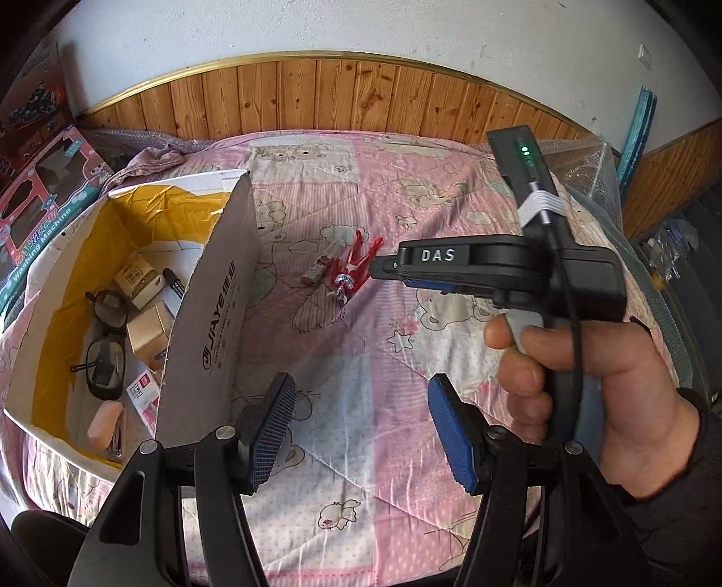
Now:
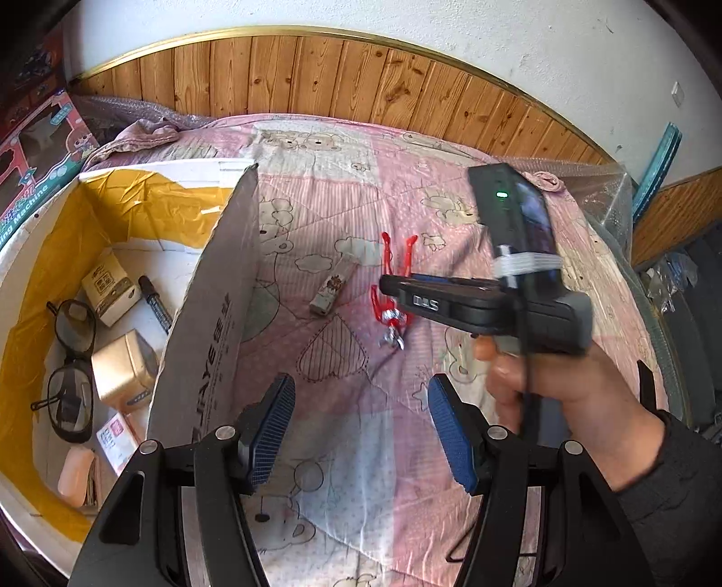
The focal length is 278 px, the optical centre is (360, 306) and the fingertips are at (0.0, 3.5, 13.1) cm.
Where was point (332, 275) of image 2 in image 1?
[321, 255]
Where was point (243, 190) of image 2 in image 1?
[239, 193]
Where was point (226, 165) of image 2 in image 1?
[227, 175]
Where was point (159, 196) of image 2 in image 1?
[177, 204]
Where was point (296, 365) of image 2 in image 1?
[289, 322]
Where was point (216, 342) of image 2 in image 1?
[220, 311]
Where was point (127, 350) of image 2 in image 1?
[157, 314]
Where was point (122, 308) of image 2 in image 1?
[150, 293]
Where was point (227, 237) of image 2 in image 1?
[226, 231]
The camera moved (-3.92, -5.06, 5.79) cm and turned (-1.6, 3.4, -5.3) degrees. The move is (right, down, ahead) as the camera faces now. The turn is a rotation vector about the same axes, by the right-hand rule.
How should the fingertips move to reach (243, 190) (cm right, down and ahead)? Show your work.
In image 1: (239, 193)
Lens distortion: too large to triangulate
Depth ≈ 17.3 cm
Right of the camera ≈ -8.3 cm
Down from the camera ≈ -8.2 cm
From the fingertips = (right, down, depth) − fingertips = (-8.3, -8.2, 17.3) − (0.0, 3.5, 13.1) = (-8.3, -11.7, 4.2) cm
Between the fingers? no
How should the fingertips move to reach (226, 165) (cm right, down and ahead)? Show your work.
In image 1: (227, 175)
Lens distortion: too large to triangulate
Depth ≈ 18.6 cm
Right of the camera ≈ -11.0 cm
Down from the camera ≈ -11.4 cm
From the fingertips = (right, down, depth) − fingertips = (-11.0, -11.4, 18.6) − (0.0, 3.5, 13.1) = (-11.0, -14.9, 5.5) cm
Between the fingers? no
